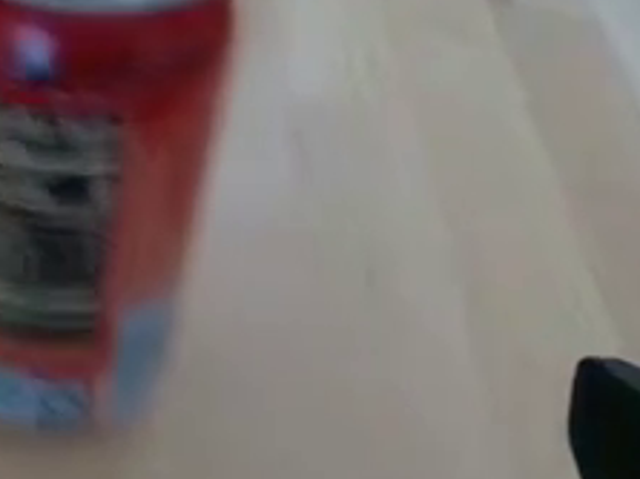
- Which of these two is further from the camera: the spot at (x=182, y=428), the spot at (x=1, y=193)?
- the spot at (x=182, y=428)
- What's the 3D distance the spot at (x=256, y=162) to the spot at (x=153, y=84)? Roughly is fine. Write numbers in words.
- fifteen centimetres
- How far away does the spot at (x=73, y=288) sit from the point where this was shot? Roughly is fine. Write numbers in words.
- eighteen centimetres
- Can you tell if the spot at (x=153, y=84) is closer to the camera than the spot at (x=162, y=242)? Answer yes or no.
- yes
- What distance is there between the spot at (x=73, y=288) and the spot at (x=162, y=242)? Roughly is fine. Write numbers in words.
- two centimetres
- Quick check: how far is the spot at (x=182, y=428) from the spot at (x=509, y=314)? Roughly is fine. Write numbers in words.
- eleven centimetres
